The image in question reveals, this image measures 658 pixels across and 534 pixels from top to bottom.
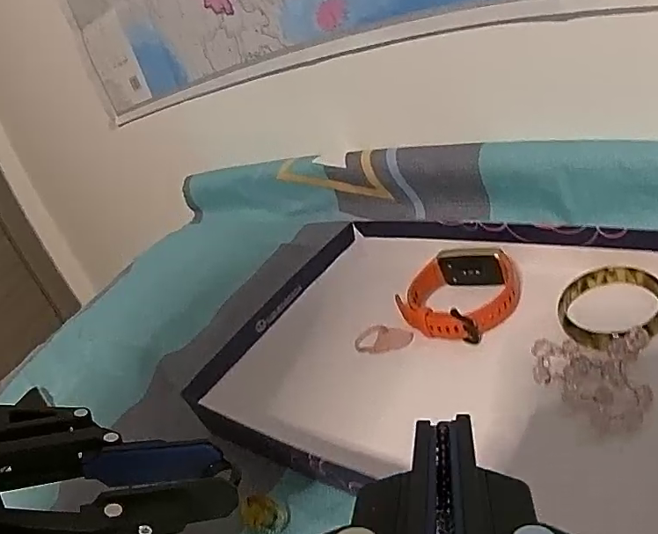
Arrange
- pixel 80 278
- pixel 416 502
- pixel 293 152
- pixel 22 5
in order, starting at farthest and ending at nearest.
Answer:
pixel 80 278 → pixel 22 5 → pixel 293 152 → pixel 416 502

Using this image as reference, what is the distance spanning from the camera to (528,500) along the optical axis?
83 millimetres

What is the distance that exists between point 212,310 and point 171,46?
1.153ft

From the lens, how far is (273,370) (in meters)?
0.336

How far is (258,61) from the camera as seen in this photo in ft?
1.718

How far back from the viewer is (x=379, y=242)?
0.399 metres

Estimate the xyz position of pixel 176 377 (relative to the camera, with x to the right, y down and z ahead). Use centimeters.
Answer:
(-11.5, 7.9, 38.4)

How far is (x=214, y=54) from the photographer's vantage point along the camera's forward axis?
1.833 ft

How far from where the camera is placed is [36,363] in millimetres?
514

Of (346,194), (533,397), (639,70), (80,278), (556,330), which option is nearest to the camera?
(533,397)

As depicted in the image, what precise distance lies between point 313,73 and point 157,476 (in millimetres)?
390

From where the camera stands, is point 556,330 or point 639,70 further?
point 639,70

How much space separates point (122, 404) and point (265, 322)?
0.140 m

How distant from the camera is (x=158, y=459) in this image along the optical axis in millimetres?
207

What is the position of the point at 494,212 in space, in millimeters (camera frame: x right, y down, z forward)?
(131, -45, 414)

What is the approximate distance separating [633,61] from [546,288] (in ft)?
0.545

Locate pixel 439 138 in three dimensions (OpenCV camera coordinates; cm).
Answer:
(9.0, -10.9, 43.8)

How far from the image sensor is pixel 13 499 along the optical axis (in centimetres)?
33.5

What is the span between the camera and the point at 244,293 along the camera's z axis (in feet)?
1.465

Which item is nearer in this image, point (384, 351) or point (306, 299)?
point (384, 351)

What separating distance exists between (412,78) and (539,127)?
0.113 m

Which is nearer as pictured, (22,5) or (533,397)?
(533,397)
